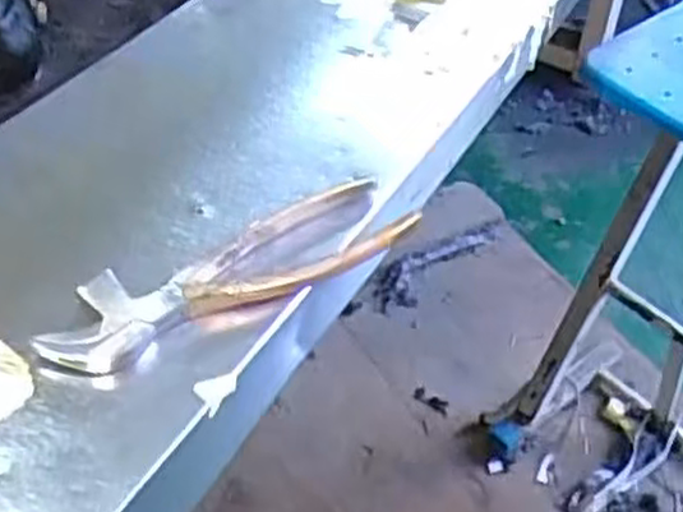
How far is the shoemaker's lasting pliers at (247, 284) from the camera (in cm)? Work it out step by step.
Edges: (59, 367), (413, 212)
True size across the view ≈ 19.1 cm
Apparent size = sqrt((413 - 59)^2 + (367 - 212)^2) = 386 px
Focal length ≈ 930 px
Distance = focal length * true size / apparent size = 930 * 19.1 / 386 = 46.0 cm
